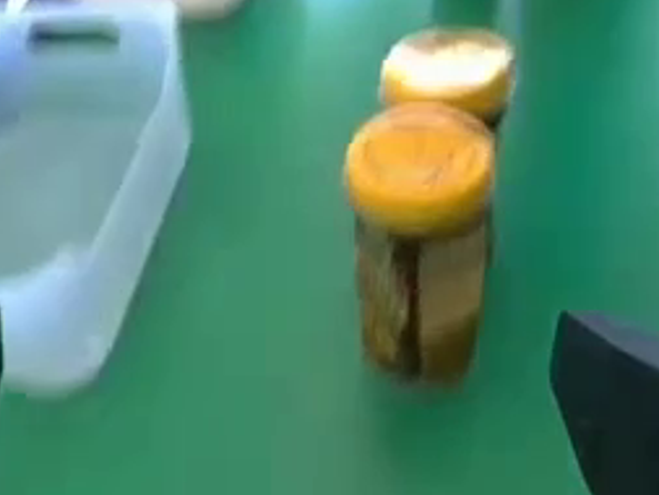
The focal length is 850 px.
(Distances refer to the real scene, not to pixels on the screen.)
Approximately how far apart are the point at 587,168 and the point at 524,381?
0.129 metres

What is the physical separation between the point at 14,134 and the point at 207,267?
0.169 m

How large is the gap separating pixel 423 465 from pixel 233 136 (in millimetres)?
219

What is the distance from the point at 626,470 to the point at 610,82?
407 mm

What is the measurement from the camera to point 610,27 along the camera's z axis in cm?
50.6

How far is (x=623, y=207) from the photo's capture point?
1.357 feet

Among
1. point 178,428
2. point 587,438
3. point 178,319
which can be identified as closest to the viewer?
point 587,438

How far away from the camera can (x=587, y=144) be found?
44.4 cm

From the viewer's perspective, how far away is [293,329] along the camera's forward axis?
14.94 inches

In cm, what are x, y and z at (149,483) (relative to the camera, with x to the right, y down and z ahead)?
(-7.3, 9.4, 33.5)

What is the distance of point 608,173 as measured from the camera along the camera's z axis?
1.406 feet

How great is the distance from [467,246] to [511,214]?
4.90 inches

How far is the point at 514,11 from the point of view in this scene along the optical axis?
0.526 meters

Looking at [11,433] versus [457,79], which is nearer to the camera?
[457,79]

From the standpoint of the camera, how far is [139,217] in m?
0.392

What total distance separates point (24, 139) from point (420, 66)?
0.265 m

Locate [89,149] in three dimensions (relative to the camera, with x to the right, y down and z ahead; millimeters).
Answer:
(-138, -56, 470)

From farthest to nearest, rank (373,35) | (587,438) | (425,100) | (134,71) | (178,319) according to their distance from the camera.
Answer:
(373,35) > (134,71) > (178,319) > (425,100) > (587,438)

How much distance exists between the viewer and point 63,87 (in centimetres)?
46.8

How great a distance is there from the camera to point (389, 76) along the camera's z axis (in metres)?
0.327

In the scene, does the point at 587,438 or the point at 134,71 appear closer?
the point at 587,438

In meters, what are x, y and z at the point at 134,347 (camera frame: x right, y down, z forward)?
(-0.090, 0.046, 0.378)

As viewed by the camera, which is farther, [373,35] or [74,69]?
[373,35]
